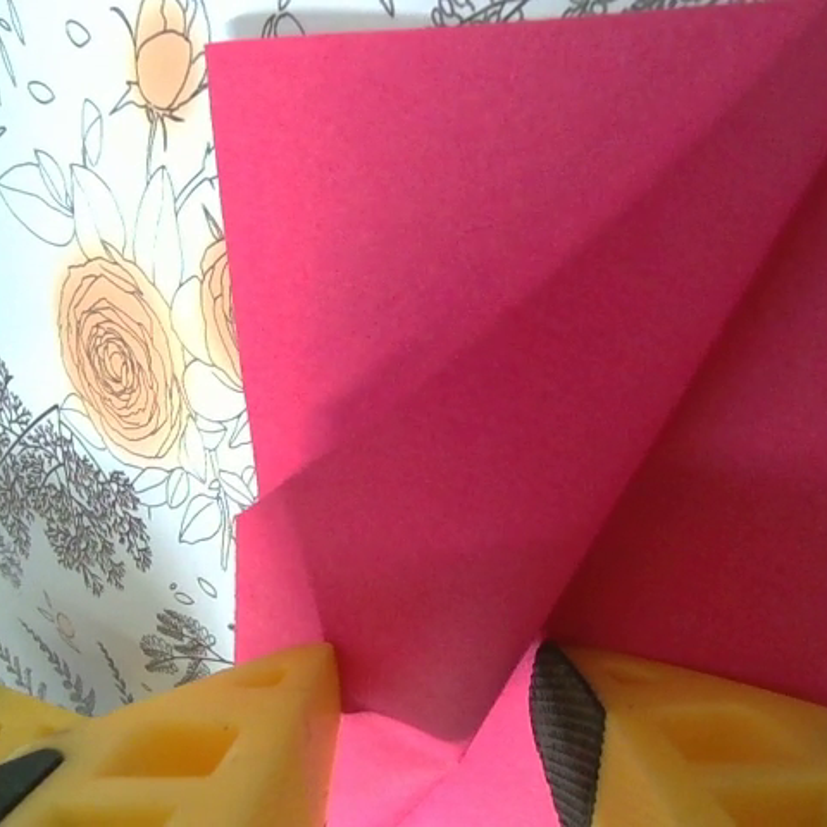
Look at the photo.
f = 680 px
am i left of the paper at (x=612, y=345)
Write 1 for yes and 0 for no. 1
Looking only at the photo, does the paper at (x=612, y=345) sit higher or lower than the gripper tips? higher
